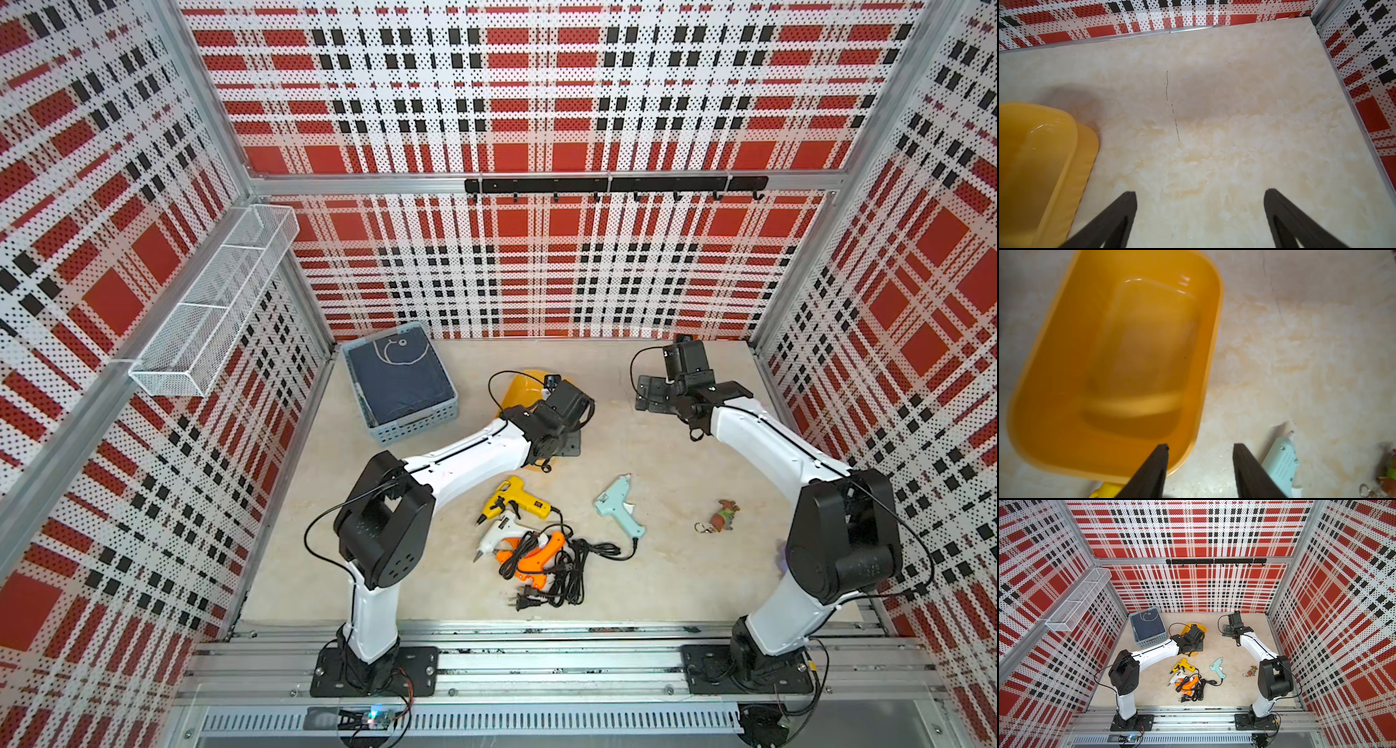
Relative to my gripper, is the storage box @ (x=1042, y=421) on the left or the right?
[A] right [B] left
B
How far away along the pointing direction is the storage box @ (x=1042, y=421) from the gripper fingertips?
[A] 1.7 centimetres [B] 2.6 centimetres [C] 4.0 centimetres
C
